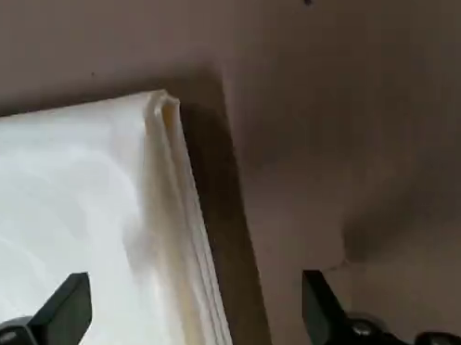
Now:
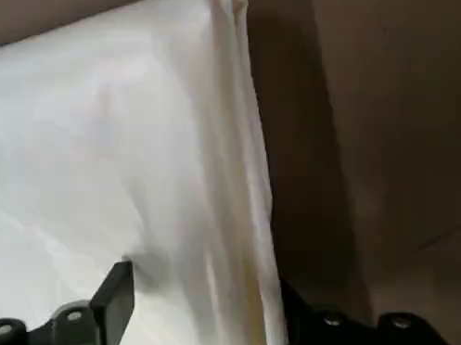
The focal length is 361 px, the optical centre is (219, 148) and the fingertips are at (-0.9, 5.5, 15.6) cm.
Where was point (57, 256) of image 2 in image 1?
[35, 264]
